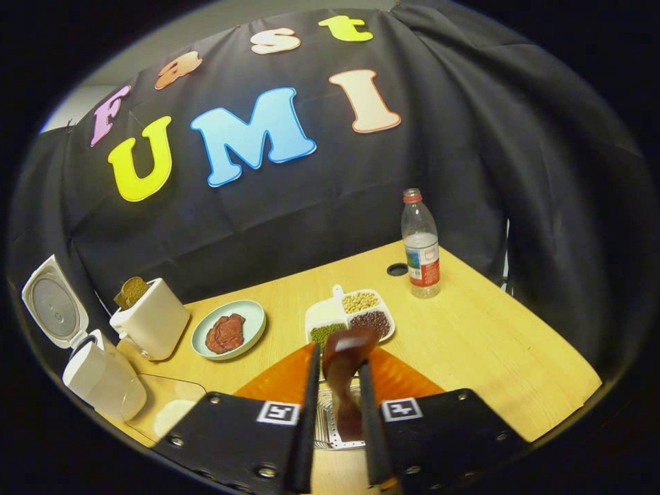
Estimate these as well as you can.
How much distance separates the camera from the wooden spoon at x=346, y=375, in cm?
~11 centimeters
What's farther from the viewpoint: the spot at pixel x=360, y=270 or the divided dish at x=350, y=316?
The spot at pixel x=360, y=270
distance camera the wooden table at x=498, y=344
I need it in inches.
~9 inches
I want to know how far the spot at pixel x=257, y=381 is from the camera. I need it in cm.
~9 centimeters
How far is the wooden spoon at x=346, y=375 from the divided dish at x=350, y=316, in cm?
~29 centimeters
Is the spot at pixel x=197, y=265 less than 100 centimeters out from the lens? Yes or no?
Yes
